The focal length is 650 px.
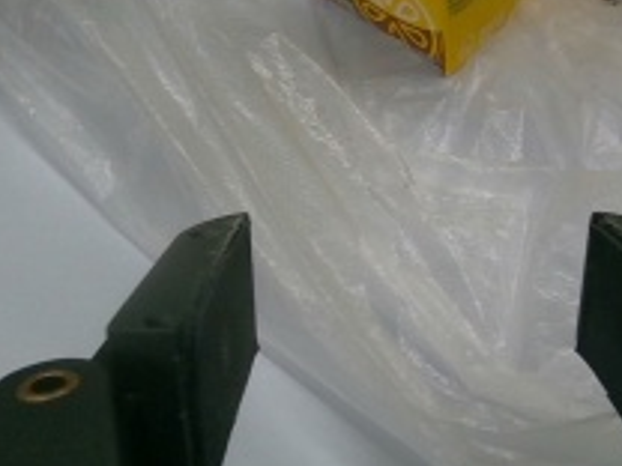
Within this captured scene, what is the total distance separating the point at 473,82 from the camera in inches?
7.55

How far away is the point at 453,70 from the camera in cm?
19.3

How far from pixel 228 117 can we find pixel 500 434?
12.6 cm

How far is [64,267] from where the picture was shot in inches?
7.77

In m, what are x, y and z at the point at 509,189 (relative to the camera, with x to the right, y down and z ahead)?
(0.053, -0.012, 0.169)

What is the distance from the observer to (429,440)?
0.470 feet

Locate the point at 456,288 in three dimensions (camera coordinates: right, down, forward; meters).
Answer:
(0.036, 0.014, 0.159)

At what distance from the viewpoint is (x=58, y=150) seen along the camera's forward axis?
0.729ft

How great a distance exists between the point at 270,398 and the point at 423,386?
0.038 metres

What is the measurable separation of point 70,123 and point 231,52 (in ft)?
0.193

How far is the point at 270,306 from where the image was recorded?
6.77 inches

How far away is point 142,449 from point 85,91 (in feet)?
0.606

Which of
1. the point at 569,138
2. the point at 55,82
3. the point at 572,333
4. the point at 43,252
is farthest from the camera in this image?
the point at 55,82

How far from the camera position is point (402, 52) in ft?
0.672

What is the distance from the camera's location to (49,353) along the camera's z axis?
7.22 inches

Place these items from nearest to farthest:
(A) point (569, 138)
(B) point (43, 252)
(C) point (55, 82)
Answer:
(A) point (569, 138) < (B) point (43, 252) < (C) point (55, 82)

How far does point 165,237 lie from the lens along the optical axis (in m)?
0.192

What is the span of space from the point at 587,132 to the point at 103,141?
0.492ft

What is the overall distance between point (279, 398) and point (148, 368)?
0.092 meters

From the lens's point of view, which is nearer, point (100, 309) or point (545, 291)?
point (545, 291)

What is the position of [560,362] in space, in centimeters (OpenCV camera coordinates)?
(5.7, 3.0, 14.2)

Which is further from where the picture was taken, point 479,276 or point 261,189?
point 261,189
